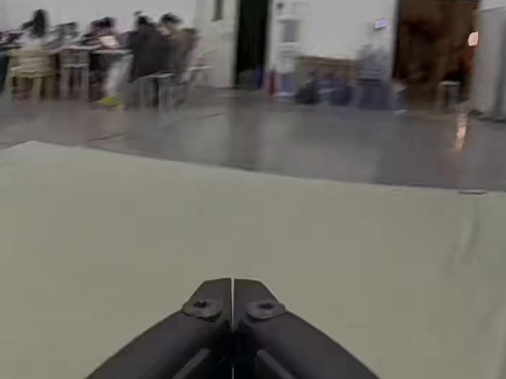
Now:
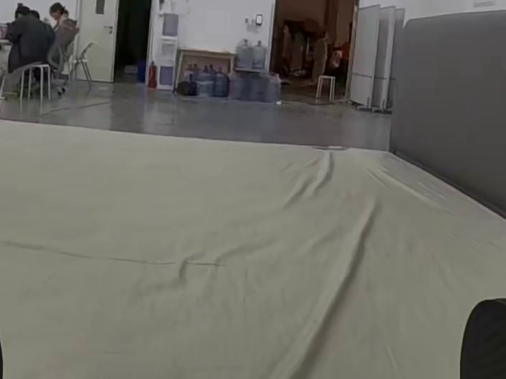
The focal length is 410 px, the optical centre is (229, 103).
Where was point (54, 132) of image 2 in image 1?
[188, 172]
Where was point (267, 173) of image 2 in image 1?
[413, 231]
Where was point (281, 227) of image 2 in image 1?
[435, 310]
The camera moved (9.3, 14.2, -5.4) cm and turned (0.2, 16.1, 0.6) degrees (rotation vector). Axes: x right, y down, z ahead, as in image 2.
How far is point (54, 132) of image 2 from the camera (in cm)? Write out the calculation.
Match in image 1: (188, 172)
Lens distortion: too large to triangulate
Estimated depth ≈ 132.8 cm
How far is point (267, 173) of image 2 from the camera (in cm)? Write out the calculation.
Match in image 1: (413, 231)
Lens distortion: too large to triangulate
Estimated depth ≈ 111.2 cm
